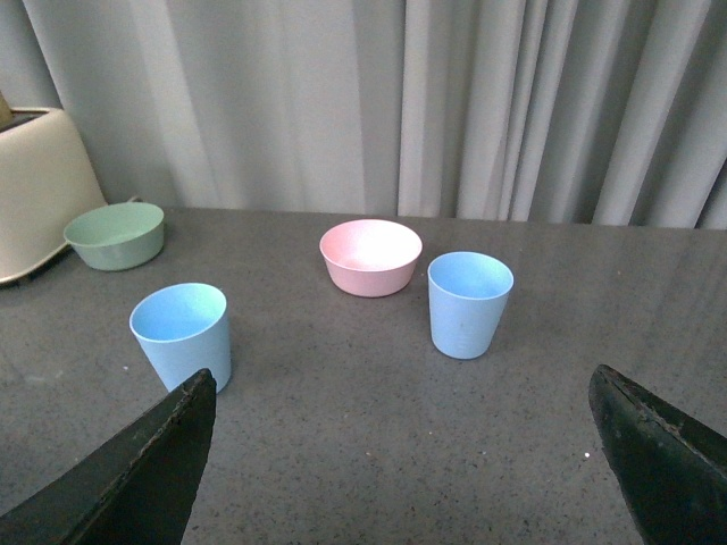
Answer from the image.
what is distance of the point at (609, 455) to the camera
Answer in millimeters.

93 mm

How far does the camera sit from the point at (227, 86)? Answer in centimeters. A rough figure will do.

63 cm

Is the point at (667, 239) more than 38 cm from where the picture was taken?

Yep

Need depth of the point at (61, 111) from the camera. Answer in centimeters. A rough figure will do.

63 cm

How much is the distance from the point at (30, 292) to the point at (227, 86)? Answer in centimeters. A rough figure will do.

37 cm

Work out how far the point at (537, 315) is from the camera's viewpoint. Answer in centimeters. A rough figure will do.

50 cm

